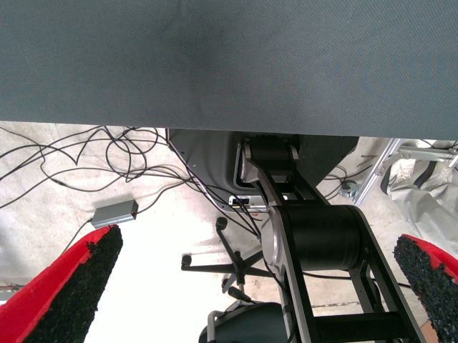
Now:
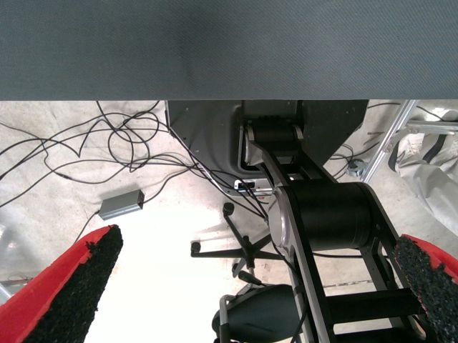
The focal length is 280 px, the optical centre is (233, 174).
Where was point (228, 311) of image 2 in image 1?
[216, 327]
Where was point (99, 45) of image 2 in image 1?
[120, 80]
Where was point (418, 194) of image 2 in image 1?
[408, 217]
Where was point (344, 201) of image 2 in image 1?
[335, 223]
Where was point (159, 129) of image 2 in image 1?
[157, 142]
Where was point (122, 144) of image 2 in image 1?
[120, 154]
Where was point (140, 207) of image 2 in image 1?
[133, 217]
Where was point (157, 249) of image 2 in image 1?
[147, 261]
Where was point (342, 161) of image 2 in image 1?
[335, 181]
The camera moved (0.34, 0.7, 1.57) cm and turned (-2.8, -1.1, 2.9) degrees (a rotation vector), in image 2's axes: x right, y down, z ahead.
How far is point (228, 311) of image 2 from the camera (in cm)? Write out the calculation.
Match in image 1: (216, 327)
Lens distortion: small
Without the rotation = (216, 327) rotated by (2.8, 1.1, -2.9) degrees = (229, 310)
Parallax in x = 229 - 228 = 1 px, too small to triangulate
Depth ~ 117.5 cm
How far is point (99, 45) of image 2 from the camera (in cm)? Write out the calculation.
Match in image 1: (120, 80)
Lens distortion: small
Without the rotation = (120, 80) rotated by (2.8, 1.1, -2.9) degrees = (119, 71)
Parallax in y = 71 - 45 = 26 px
Pixels from centre = 71 - 174 = -103 px
Depth = (focal length * move down - pixels from centre * move ahead) / parallax = (280 * 0.7 - (-103) * 1.57) / 26 = (196 - (-161.71)) / 26 = 357.71 / 26 = 13.8 cm
